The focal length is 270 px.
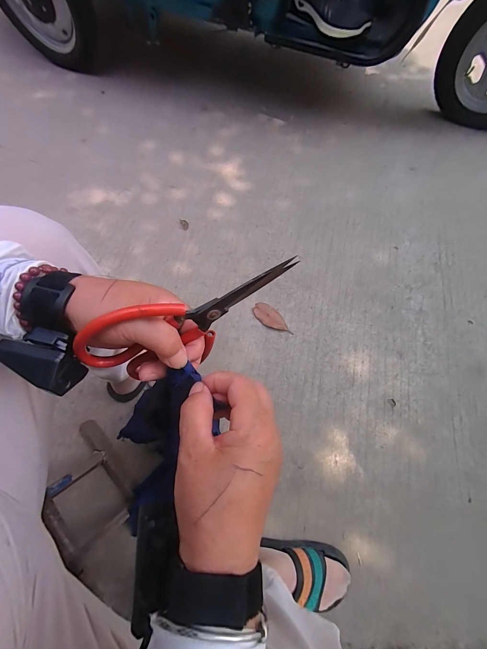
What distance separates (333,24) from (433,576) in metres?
1.493

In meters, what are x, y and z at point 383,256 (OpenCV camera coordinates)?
(0.461, -0.226, 0.890)

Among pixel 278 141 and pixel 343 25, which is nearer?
pixel 343 25

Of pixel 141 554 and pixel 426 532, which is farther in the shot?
pixel 426 532

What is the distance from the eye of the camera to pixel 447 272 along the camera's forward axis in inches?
34.59

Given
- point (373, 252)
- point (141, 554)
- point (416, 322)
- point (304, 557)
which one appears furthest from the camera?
point (373, 252)

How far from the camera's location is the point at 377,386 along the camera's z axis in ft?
2.420

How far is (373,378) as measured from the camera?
2.444 ft

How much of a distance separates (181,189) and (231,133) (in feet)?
1.103

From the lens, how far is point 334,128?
110.6 cm

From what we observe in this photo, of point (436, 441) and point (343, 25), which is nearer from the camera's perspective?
point (436, 441)

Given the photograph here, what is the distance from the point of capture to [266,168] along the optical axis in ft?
3.286

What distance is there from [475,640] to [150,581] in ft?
2.739

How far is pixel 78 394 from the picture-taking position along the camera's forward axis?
721mm

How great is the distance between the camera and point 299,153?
41.16 inches

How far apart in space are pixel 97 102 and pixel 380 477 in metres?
1.713

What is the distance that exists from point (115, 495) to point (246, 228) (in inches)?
33.12

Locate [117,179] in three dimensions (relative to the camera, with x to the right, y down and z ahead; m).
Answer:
(-0.464, -0.530, 0.990)

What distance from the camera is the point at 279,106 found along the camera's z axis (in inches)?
44.61

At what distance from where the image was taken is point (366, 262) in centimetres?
87.9

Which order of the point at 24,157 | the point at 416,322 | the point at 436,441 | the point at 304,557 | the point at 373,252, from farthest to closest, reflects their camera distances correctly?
the point at 24,157 > the point at 373,252 > the point at 416,322 > the point at 436,441 > the point at 304,557

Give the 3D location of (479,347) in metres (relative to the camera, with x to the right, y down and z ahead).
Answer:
(0.688, 0.068, 0.788)

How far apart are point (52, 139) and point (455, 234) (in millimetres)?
1526
